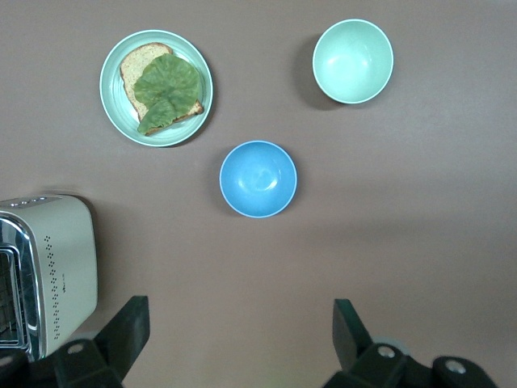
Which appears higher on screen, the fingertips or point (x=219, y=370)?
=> The fingertips
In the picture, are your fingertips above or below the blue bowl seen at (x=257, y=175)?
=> Below
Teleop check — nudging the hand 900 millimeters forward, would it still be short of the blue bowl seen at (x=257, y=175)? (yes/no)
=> No
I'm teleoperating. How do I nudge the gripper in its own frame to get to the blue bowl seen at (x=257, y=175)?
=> Right: 2 millimeters, up: 65 millimeters, forward: 436 millimeters
